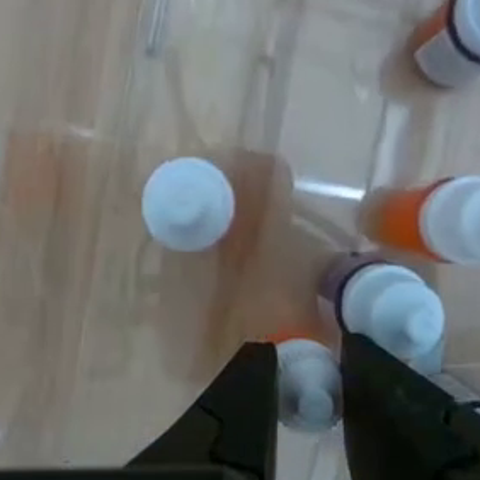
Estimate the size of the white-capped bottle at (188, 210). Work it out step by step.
True size ≈ 1.6 cm
Edges: (188, 157), (188, 251)
Apparent size = 251 − 157 = 94 px
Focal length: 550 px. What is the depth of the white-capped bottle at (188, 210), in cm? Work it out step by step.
Depth = focal length × true size / apparent size = 550 × 1.6 / 94 = 9.4 cm
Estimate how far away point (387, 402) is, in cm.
7.4
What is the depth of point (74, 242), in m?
0.14
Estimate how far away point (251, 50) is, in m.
0.14
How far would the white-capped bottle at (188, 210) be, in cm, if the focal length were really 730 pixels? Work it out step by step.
Depth = focal length × true size / apparent size = 730 × 1.6 / 94 = 12.4 cm
